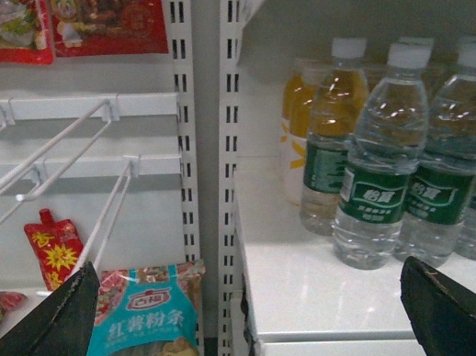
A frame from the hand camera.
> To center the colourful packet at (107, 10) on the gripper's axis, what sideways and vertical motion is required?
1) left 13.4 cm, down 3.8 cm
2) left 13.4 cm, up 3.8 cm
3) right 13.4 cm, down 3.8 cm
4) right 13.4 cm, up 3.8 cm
2) left 13.4 cm, up 3.8 cm
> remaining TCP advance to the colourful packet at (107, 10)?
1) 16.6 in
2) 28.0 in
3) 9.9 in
1) 16.6 in
